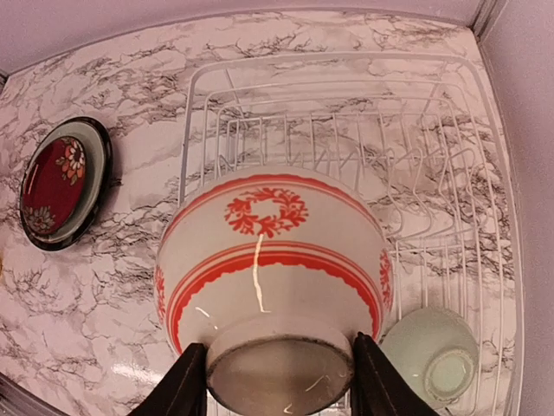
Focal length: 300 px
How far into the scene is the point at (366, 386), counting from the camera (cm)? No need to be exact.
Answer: 7 cm.
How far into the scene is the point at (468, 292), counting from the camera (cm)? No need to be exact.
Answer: 30 cm.
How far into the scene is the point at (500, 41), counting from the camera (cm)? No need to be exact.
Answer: 35 cm.
